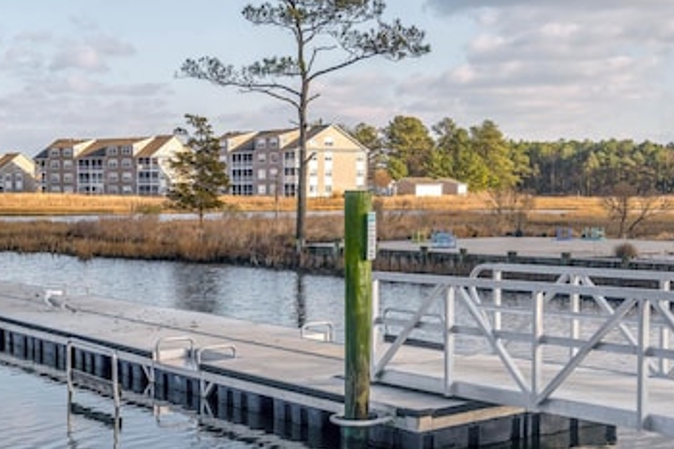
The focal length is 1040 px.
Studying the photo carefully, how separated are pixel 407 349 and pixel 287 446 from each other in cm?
414

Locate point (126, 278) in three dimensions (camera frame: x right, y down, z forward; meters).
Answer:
(-8.45, 2.17, 41.15)

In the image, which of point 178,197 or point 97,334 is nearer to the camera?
point 97,334

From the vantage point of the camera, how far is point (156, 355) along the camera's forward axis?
62.1 feet

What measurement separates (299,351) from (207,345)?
1.85 meters

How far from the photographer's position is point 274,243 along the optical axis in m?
46.9

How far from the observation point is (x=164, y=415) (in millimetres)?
17639

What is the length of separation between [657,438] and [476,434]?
10.7 ft

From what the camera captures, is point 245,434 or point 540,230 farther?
point 540,230

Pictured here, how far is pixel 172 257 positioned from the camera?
158ft

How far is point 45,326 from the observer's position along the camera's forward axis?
2288 cm

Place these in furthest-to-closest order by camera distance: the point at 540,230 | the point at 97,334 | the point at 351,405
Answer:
the point at 540,230, the point at 97,334, the point at 351,405

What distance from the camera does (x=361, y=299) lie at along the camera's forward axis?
1495 cm

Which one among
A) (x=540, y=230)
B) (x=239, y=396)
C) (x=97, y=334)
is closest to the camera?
(x=239, y=396)

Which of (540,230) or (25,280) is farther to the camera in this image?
(540,230)

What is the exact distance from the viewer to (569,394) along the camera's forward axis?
14.2m

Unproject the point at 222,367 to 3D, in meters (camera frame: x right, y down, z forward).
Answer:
(-1.99, 2.46, 17.92)

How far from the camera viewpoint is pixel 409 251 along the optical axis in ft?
134

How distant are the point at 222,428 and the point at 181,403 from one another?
1941 mm

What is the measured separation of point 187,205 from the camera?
6340 cm

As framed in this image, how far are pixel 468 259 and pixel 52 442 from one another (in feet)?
81.0

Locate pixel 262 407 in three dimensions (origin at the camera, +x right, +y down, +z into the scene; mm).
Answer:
(-1227, 3007, 17127)

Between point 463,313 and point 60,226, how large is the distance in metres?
39.6
